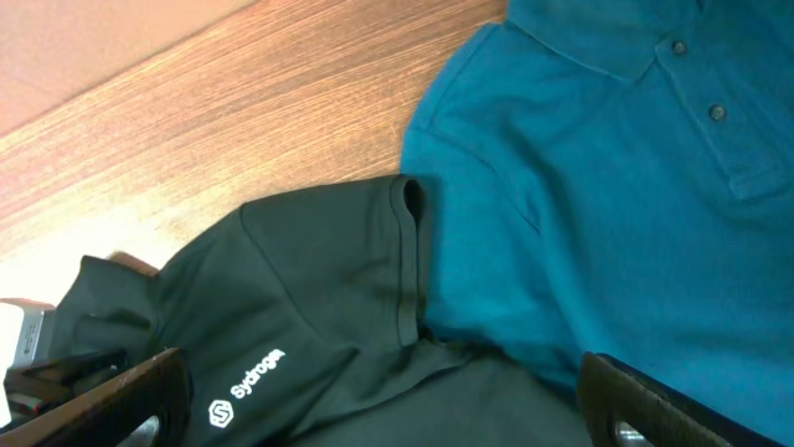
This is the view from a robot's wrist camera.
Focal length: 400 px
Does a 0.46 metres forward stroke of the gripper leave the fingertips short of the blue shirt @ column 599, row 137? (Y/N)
N
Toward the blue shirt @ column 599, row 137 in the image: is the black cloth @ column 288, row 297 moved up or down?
up
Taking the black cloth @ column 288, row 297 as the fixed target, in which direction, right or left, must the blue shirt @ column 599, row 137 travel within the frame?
left
